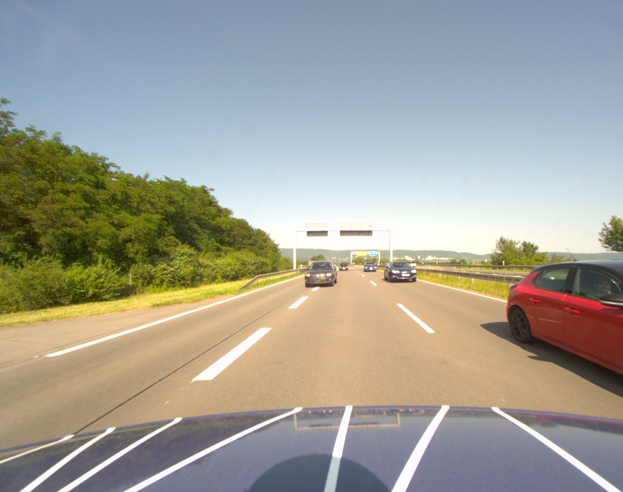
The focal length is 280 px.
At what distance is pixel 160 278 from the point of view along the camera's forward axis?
24.9 m

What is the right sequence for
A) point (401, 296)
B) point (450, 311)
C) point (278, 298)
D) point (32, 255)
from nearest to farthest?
point (450, 311), point (401, 296), point (278, 298), point (32, 255)

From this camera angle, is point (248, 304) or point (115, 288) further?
point (115, 288)

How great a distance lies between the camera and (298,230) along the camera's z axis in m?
46.2

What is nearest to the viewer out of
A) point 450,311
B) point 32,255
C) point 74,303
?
point 450,311

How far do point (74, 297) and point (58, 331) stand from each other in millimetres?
10187

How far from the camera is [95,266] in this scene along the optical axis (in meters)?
22.2

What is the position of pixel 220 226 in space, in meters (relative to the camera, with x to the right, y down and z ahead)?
(-11.45, -2.39, 39.45)

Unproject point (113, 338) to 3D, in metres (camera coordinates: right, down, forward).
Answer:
(-4.75, 2.29, 7.56)

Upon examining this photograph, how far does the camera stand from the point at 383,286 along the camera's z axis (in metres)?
16.8

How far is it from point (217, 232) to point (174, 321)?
120 feet

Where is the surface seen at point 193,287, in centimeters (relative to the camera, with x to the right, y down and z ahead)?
(-1056, 393, 2781)

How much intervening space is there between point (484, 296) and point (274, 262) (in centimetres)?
4230

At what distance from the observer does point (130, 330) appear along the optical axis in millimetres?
8448

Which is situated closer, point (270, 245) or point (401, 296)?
point (401, 296)

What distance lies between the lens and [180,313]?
11093 millimetres

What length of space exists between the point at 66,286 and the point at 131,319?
381 inches

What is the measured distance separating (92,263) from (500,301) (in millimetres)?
25354

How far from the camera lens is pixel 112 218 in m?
23.9

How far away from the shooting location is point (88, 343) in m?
7.35

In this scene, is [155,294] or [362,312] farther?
[155,294]

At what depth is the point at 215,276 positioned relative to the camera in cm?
3170

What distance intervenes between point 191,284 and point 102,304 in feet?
31.3
